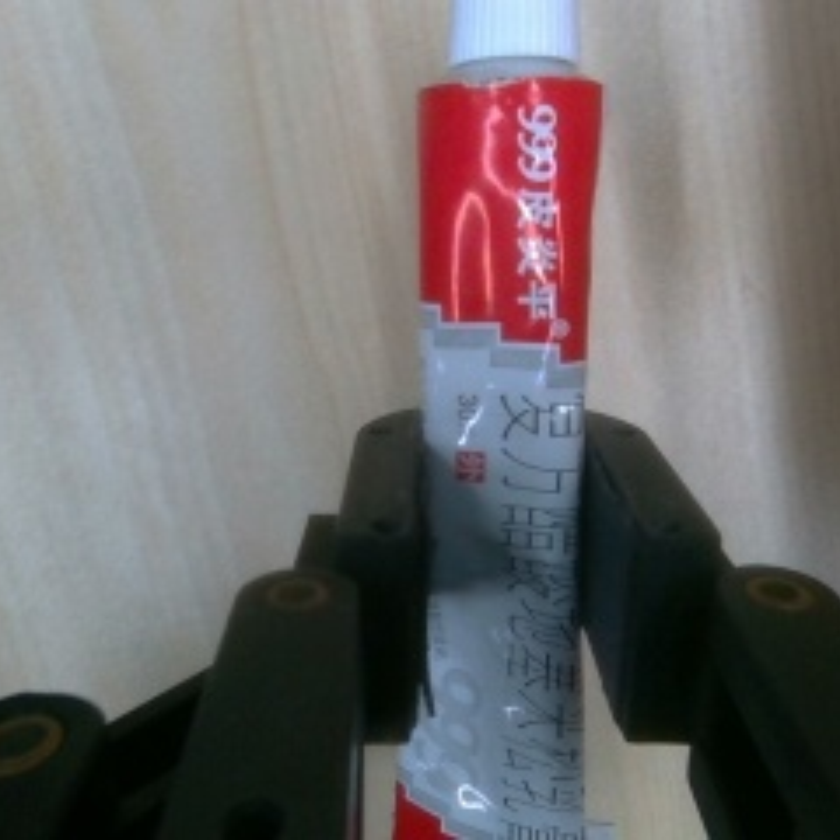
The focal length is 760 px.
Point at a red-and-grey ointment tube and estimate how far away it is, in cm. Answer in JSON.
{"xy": [512, 113], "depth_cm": 7.0}
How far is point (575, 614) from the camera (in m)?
0.085
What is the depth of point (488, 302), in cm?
7.5
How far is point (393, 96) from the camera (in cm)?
11.6
